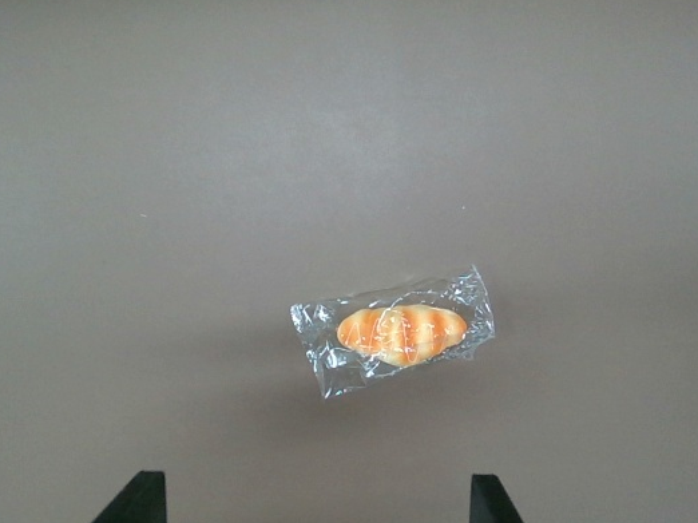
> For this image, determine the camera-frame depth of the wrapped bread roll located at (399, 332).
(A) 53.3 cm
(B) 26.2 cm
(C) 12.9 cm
A
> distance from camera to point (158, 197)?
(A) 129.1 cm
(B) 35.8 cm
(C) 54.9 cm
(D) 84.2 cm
C
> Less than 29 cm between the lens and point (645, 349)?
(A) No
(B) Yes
A
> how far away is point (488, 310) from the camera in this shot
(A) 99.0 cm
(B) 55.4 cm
B
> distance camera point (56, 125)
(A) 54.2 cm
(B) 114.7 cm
A
